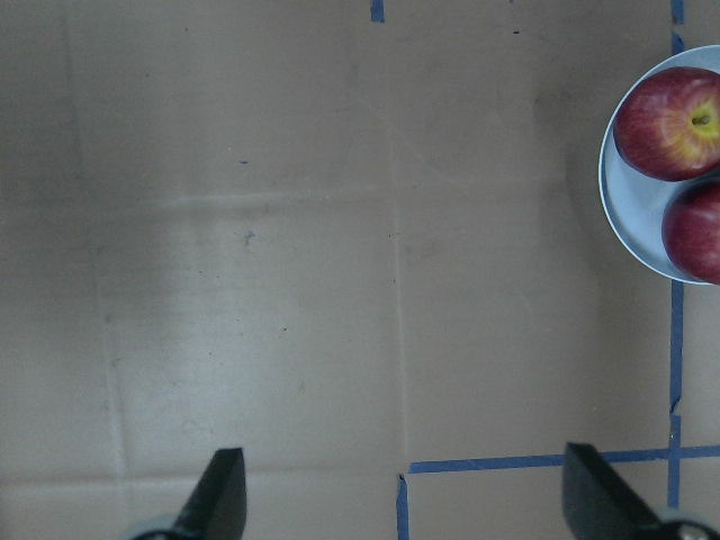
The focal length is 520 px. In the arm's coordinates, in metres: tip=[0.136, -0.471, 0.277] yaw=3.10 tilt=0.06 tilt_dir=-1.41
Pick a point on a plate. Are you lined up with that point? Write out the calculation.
Plate: at (636, 199)
Going straight down, the gripper lands at: (382, 322)
Error right in the picture: about 0.203 m
Error up in the picture: about 0.098 m
Picture right, in the arm's axes = (cos(yaw), sin(yaw)) = (cos(3.10), sin(3.10)) = (-0.999, 0.042)
Picture up, in the arm's axes = (-sin(yaw), cos(yaw)) = (-0.042, -0.999)
Move = error right * picture right + error up * picture up = 0.203 * (-0.999, 0.042) + 0.098 * (-0.042, -0.999) = (-0.207, -0.089) m
New position = tip + move = (0.136, -0.471) + (-0.207, -0.089) = (-0.071, -0.560) m
Length of the move = sqrt((-0.207)^2 + (-0.089)^2) = 0.225 m
Lined up (within 0.02 m)? 0.225 >= 0.02, so no
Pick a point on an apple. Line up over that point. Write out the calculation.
Apple: at (666, 129)
Going straight down, the gripper lands at: (382, 322)
Error right in the picture: about 0.191 m
Error up in the picture: about 0.138 m
Picture right, in the arm's axes = (cos(yaw), sin(yaw)) = (cos(3.10), sin(3.10)) = (-0.999, 0.042)
Picture up, in the arm's axes = (-sin(yaw), cos(yaw)) = (-0.042, -0.999)
Move = error right * picture right + error up * picture up = 0.191 * (-0.999, 0.042) + 0.138 * (-0.042, -0.999) = (-0.197, -0.130) m
New position = tip + move = (0.136, -0.471) + (-0.197, -0.130) = (-0.061, -0.601) m
Length of the move = sqrt((-0.197)^2 + (-0.130)^2) = 0.236 m
Lined up to begin with (within 0.02 m)? 0.236 >= 0.02, so no
